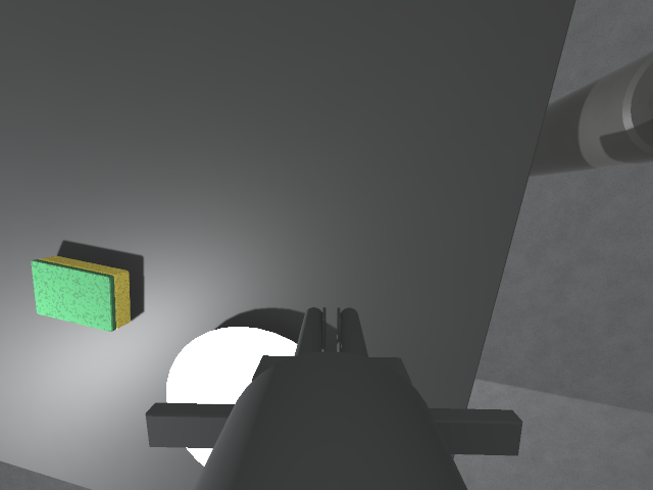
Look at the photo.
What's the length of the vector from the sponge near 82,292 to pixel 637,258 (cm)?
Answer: 137 centimetres
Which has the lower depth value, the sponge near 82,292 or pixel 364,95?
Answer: pixel 364,95
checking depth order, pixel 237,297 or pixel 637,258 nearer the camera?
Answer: pixel 237,297
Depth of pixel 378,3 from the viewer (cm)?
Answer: 23 centimetres
